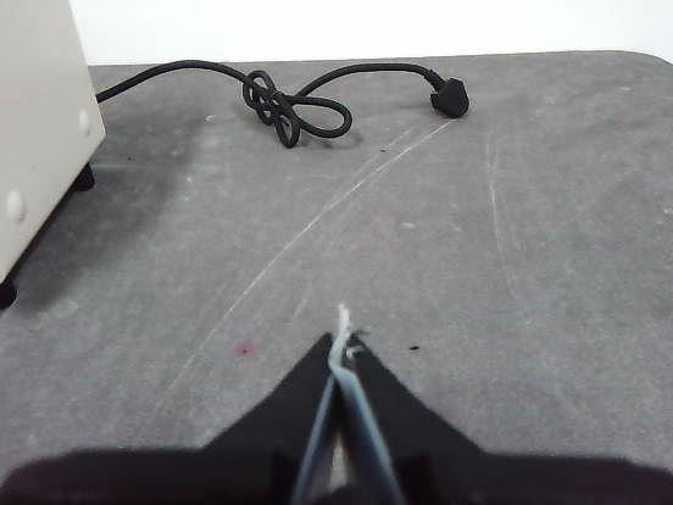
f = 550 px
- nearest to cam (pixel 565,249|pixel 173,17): pixel 565,249
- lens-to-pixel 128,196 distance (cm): 42
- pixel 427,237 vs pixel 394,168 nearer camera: pixel 427,237
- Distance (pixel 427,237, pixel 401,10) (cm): 41
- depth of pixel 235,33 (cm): 68
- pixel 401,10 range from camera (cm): 67
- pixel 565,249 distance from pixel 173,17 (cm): 55
